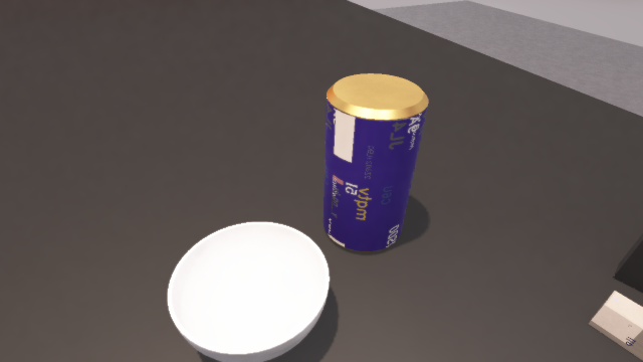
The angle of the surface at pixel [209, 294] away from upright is 44 degrees.
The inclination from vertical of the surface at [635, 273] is 0 degrees.
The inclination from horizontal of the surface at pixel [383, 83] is 0 degrees.
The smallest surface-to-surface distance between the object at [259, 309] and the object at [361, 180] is 3.7 cm.
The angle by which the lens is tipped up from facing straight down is 53 degrees.
